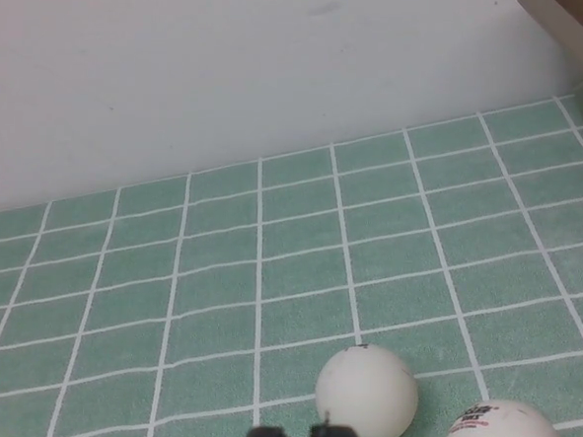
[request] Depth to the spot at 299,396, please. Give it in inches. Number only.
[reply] 14.5
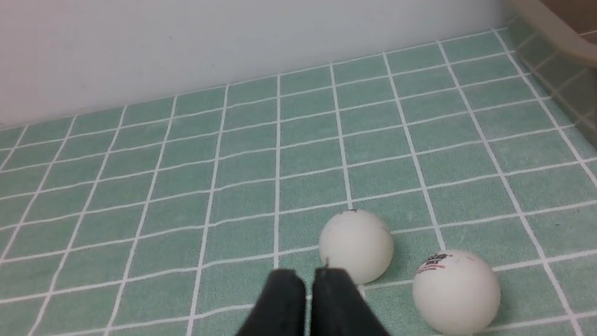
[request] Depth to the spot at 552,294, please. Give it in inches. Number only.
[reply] 12.4
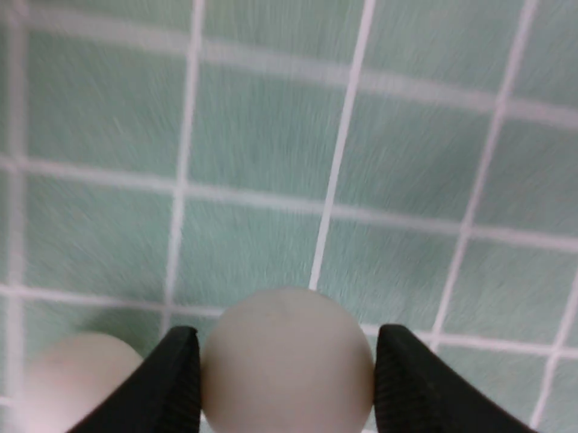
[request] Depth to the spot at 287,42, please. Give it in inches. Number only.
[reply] 6.2
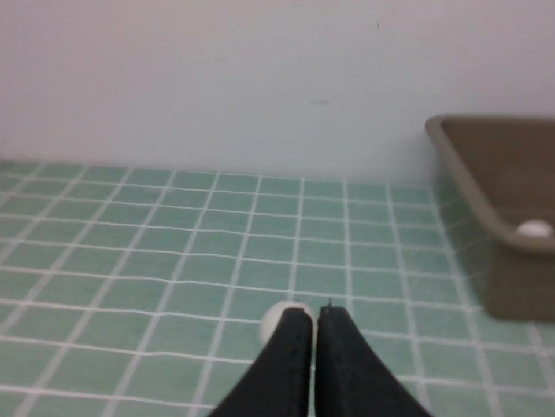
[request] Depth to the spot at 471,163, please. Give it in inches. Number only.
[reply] 20.2
